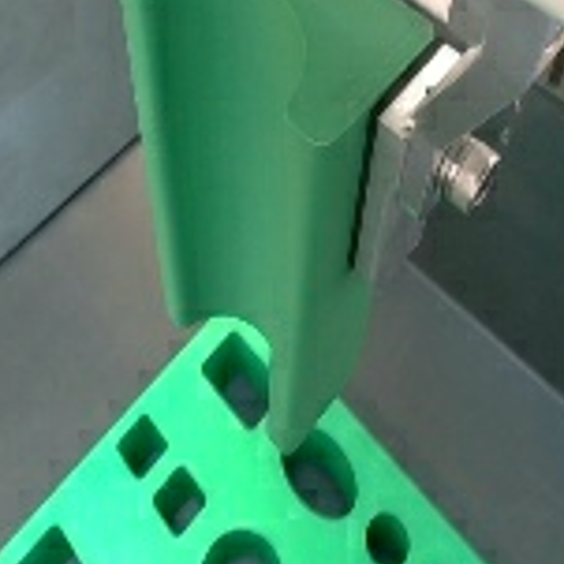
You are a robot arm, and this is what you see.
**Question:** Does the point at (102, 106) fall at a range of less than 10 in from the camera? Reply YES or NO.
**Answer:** NO

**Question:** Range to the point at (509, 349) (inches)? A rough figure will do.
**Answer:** 18 in

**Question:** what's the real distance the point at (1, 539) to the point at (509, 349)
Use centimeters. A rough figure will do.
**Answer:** 39 cm

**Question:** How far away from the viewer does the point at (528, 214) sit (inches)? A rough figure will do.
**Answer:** 15 in

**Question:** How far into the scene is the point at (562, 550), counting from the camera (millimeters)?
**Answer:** 401 mm

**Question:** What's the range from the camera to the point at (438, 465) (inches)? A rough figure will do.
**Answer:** 17 in

